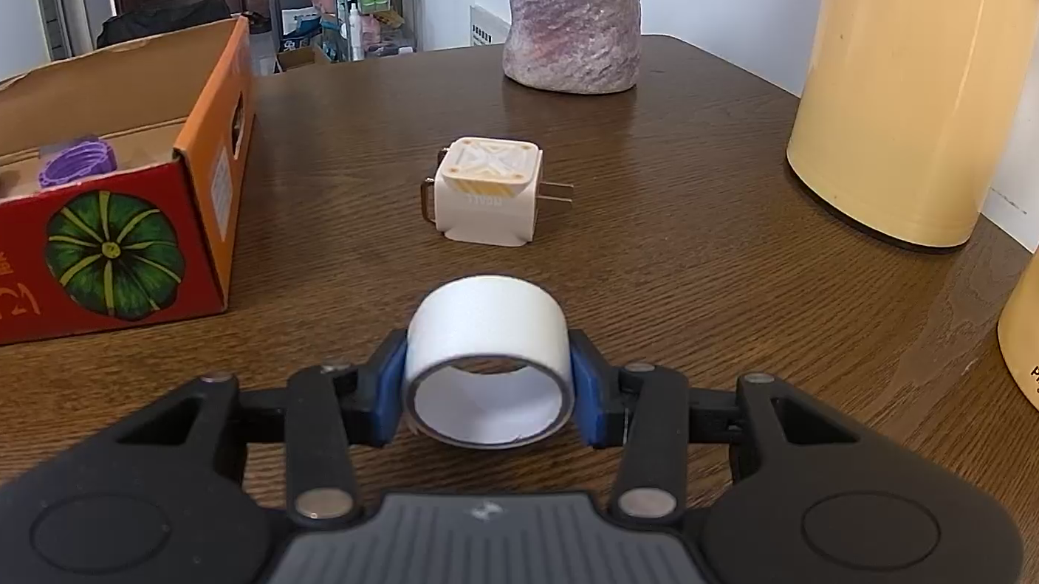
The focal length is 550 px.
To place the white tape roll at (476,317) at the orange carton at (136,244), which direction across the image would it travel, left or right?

left

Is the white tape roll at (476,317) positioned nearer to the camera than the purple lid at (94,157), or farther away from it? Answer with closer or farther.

closer

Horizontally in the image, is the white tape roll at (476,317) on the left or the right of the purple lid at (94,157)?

right

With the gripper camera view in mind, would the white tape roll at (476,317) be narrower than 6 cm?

yep

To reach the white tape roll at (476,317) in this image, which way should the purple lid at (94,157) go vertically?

down

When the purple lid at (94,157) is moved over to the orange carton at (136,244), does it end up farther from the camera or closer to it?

closer

